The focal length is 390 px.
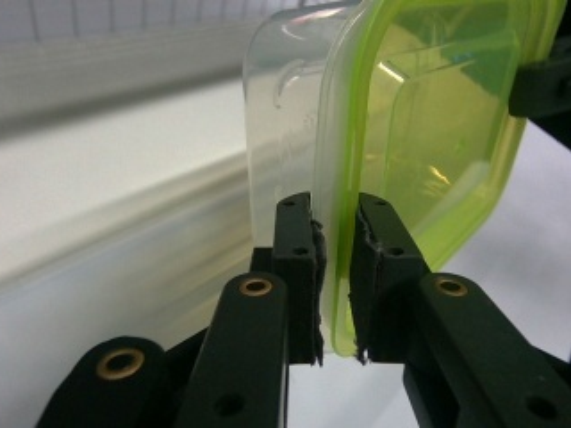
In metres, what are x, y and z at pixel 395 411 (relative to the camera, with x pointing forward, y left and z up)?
(0.193, -0.056, -0.100)

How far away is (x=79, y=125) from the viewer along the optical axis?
0.226m

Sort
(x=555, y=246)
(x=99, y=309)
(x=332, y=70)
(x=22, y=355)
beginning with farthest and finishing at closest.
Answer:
(x=555, y=246) → (x=99, y=309) → (x=22, y=355) → (x=332, y=70)

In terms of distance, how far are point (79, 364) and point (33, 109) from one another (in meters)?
0.218

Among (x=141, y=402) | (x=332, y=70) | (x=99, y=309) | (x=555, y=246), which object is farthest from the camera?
(x=555, y=246)

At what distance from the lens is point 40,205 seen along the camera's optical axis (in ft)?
0.619

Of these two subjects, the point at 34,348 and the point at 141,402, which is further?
the point at 34,348

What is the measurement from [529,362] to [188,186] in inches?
7.80

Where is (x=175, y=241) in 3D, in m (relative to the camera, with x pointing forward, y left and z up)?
(0.216, 0.061, -0.015)

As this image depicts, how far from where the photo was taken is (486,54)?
165 mm

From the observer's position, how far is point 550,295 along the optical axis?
28.1cm

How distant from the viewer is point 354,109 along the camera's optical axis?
0.293ft

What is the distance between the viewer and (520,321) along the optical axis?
256mm

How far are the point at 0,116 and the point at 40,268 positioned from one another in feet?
0.319

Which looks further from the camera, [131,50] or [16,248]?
[131,50]

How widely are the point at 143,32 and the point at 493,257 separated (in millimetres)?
322

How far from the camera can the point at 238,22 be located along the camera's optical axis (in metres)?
0.361

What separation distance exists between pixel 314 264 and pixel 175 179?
16.5 cm

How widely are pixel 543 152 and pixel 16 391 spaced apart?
0.493 meters

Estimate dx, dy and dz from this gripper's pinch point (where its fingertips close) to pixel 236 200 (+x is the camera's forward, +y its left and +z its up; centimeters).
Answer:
(13.4, 4.4, 1.5)

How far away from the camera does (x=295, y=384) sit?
187 millimetres

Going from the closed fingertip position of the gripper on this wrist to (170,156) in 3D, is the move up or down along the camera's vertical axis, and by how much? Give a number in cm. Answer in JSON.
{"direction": "up", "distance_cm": 4.2}

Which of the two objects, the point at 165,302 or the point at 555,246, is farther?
the point at 555,246

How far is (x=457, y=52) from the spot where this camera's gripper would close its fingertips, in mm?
106

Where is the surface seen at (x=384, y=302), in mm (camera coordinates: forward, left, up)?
(79, -20, -18)

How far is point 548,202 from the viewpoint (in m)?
0.360

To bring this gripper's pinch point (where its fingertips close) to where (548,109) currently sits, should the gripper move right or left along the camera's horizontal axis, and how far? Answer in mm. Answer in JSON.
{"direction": "right", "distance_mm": 105}
